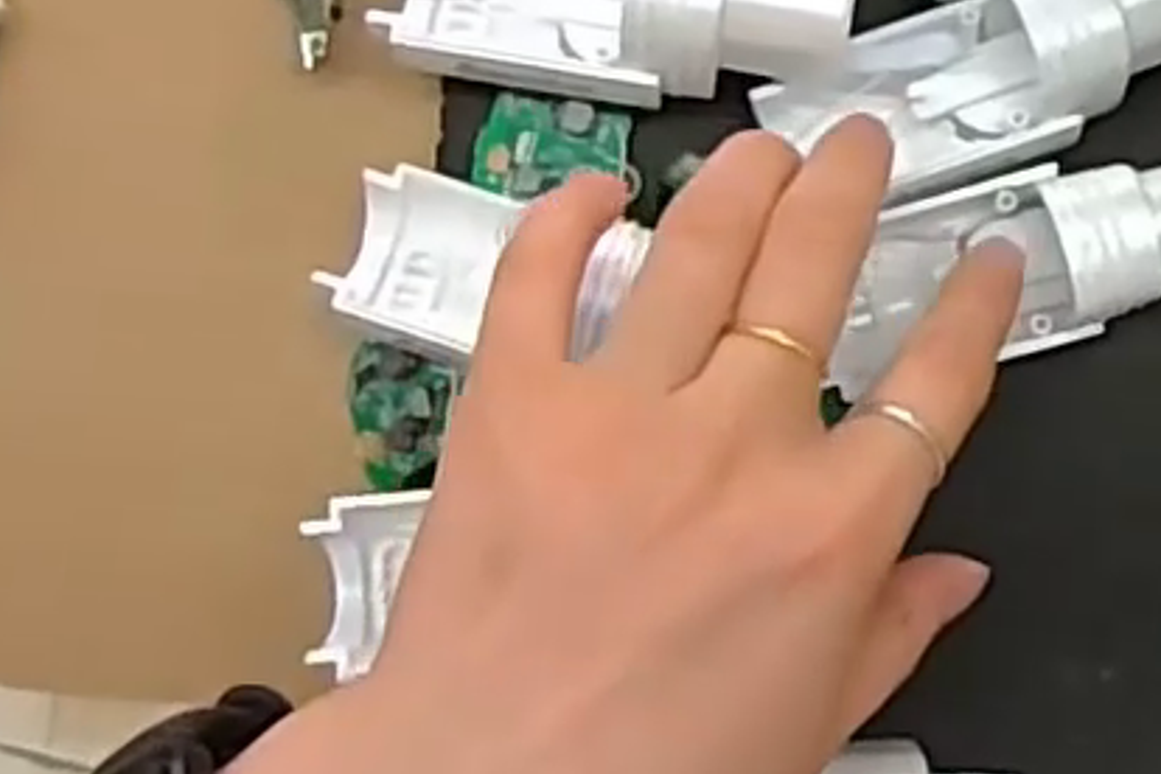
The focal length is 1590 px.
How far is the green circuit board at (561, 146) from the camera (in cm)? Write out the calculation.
Opposite edges: (470, 153), (638, 174)
Actual size ≈ 3.5 cm
Size in the image = √((638 − 470)² + (174 − 153)²) = 169 px
Depth = focal length × actual size ÷ size in the image = 1590 × 3.5 ÷ 169 = 32.9 cm
